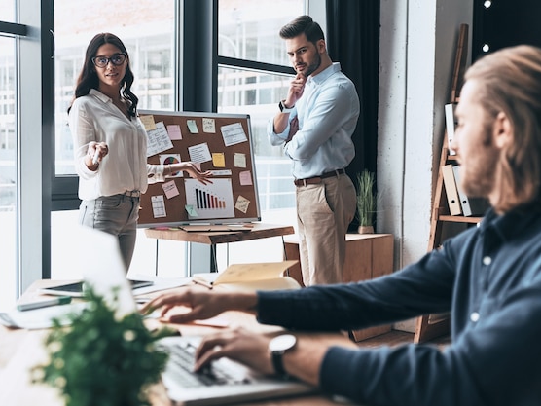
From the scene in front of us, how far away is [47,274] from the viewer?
11.0ft

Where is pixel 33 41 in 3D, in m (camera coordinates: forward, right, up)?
(3.30, -1.10, 0.75)

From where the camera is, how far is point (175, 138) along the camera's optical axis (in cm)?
362

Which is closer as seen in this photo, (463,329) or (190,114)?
(463,329)

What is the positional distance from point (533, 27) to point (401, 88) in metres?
0.91

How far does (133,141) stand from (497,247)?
210 cm

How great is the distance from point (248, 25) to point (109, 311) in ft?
12.3

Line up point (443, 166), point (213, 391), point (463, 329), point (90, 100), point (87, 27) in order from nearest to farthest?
1. point (213, 391)
2. point (463, 329)
3. point (90, 100)
4. point (87, 27)
5. point (443, 166)

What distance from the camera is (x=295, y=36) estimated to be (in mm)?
3567

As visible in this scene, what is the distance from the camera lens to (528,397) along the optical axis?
109 cm

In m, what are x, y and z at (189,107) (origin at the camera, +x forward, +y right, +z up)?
(4.11, -0.47, 0.55)

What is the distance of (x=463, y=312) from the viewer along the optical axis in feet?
4.26

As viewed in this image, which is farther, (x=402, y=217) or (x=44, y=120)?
(x=402, y=217)

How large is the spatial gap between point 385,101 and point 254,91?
2.87 ft

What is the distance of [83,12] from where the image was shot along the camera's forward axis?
3.53 metres

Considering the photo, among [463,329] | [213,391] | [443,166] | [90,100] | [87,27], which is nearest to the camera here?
[213,391]

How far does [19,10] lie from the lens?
3302mm

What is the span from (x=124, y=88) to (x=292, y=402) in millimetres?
2521

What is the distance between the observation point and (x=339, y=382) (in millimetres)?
1044

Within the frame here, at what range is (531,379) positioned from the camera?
99 centimetres

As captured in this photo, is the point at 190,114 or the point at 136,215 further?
the point at 190,114

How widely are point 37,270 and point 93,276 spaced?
2335mm

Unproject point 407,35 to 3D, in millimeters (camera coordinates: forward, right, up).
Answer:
(4569, 868, 1062)
